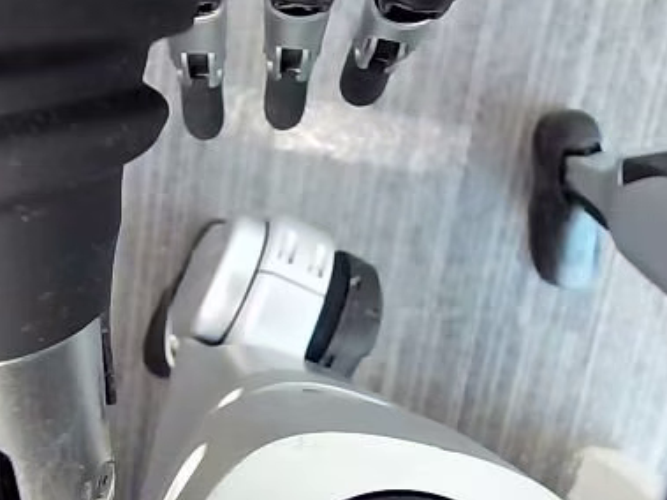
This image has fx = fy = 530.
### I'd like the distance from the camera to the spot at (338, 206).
57.7 cm from the camera.

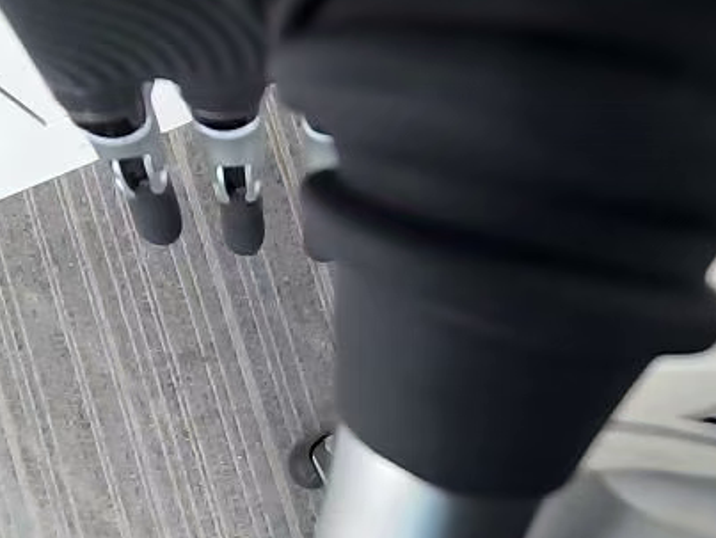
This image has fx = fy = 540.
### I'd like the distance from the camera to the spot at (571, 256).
5.7 cm from the camera.

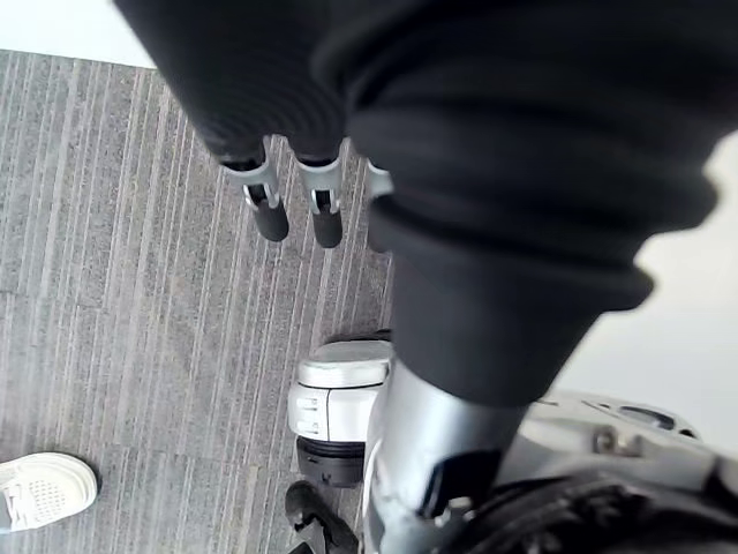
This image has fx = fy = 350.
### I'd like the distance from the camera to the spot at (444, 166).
5.1 cm from the camera.

